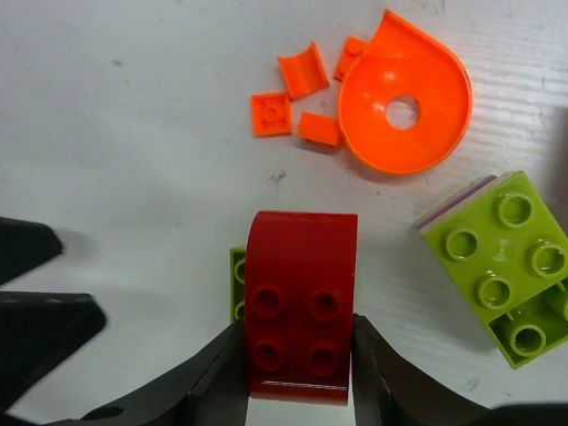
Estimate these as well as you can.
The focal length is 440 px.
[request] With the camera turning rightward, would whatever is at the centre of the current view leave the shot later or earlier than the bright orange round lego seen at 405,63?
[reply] earlier
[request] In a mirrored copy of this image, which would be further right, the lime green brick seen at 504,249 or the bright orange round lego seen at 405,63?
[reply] the bright orange round lego
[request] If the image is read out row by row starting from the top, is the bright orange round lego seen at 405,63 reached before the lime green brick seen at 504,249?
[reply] yes
